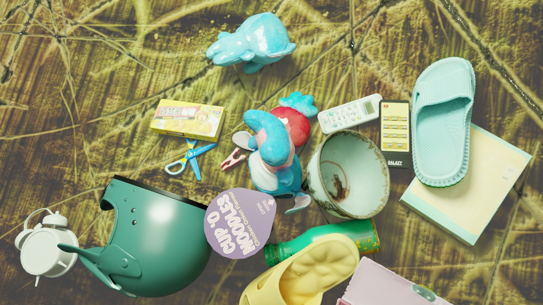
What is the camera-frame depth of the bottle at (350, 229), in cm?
72.0
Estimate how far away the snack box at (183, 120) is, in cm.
84.7
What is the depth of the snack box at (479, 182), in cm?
70.9
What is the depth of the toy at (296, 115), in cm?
79.5
